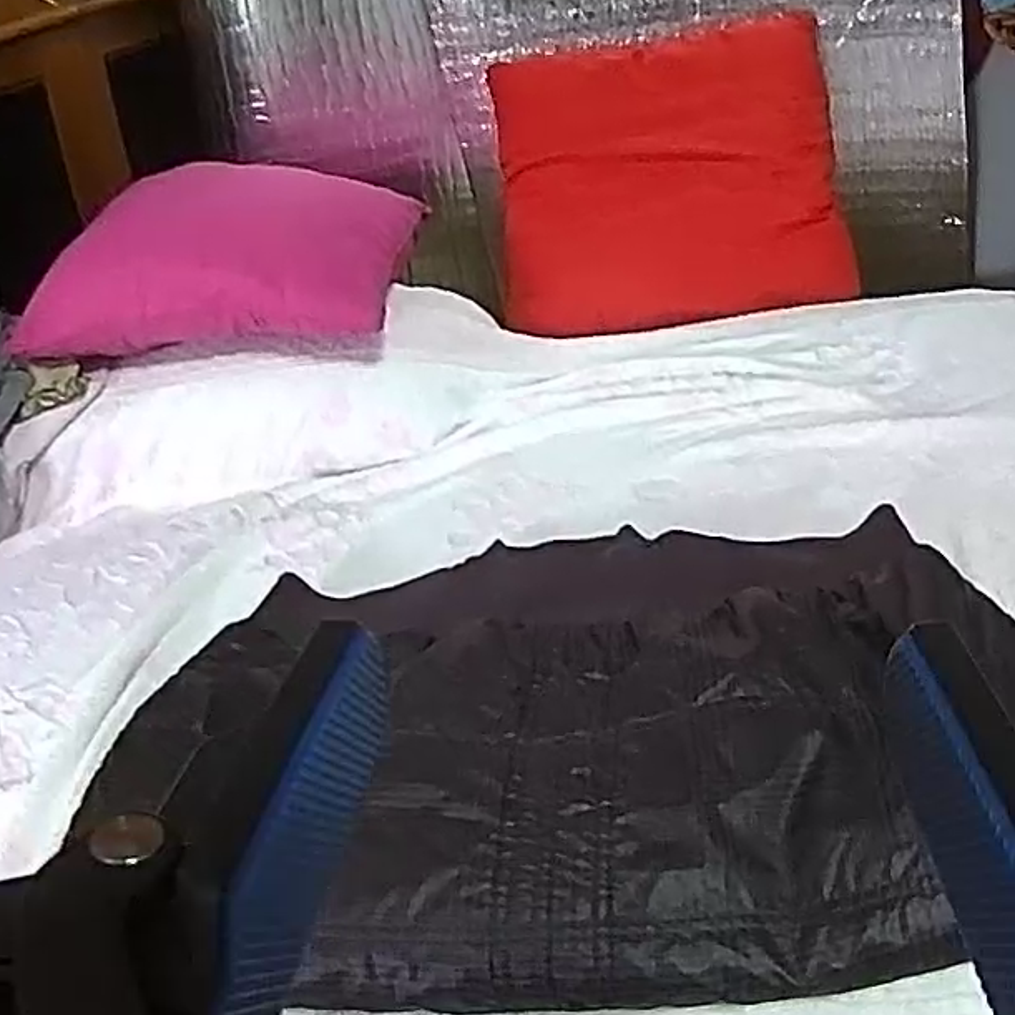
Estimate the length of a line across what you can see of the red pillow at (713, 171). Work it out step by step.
Real size: about 40.3 cm
Endpoints: (500, 204), (837, 152)
Size in the image = sqrt((837 - 500)^2 + (204 - 152)^2) = 341 px
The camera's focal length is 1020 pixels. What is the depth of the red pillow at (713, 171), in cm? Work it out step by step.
Distance from the camera = focal length * real size / size in the image = 1020 * 40.3 / 341 = 120.5 cm
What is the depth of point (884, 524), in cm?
64.7
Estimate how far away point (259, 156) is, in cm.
131.9
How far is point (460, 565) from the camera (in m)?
0.678
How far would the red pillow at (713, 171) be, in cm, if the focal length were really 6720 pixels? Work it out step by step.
Distance from the camera = focal length * real size / size in the image = 6720 * 40.3 / 341 = 794.2 cm
